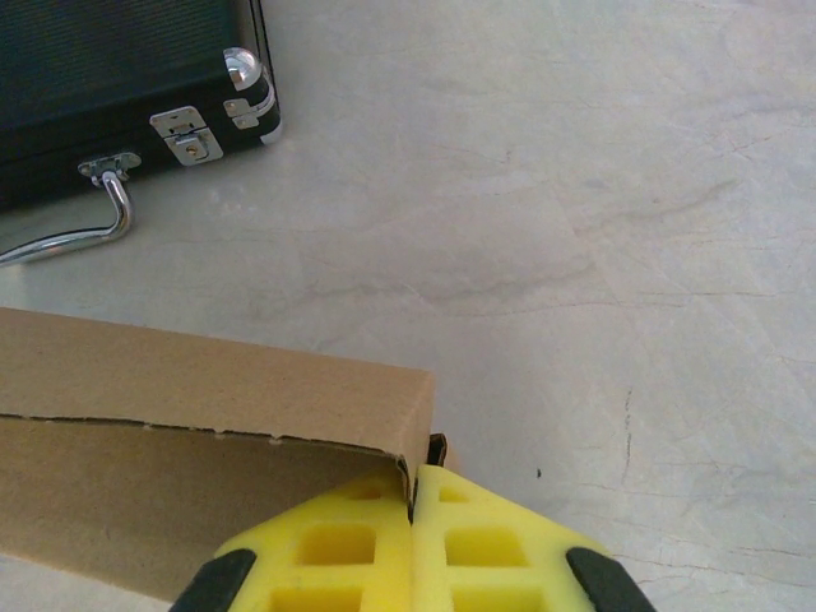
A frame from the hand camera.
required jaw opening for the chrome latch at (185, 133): 27 mm
